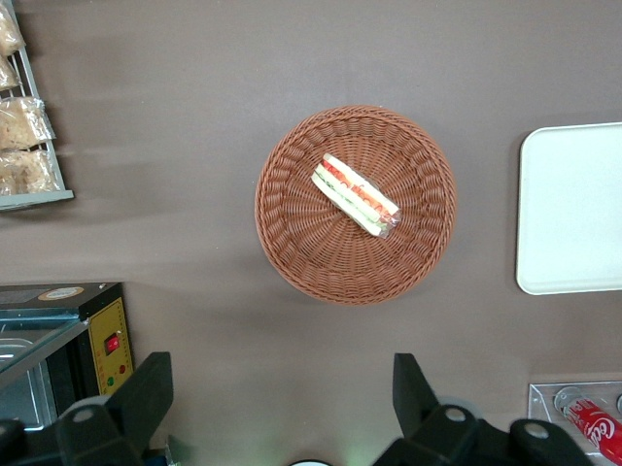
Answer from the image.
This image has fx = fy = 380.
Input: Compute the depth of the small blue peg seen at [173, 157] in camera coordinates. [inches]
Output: There isn't a small blue peg in this view.
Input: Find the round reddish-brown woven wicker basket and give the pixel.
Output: [292, 243]
